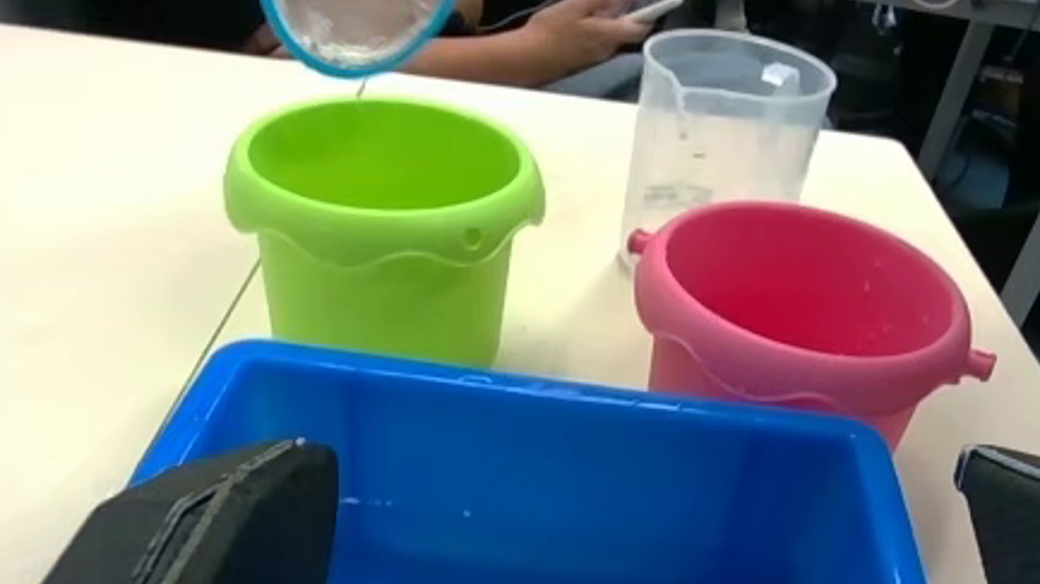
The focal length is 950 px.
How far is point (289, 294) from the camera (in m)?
0.32
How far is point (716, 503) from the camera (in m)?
0.27
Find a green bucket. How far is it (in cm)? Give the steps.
Pixel: (375, 287)
Opposite edges: (226, 203), (509, 242)
Apparent size = sqrt((509 - 226)^2 + (242 - 203)^2) = 286 px
Real size: about 9.3 cm
Distance from the camera = focal length * real size / apparent size = 950 * 9.3 / 286 = 30.9 cm
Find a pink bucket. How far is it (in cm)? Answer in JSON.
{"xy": [793, 306], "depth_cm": 37.2}
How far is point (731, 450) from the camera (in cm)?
26.1
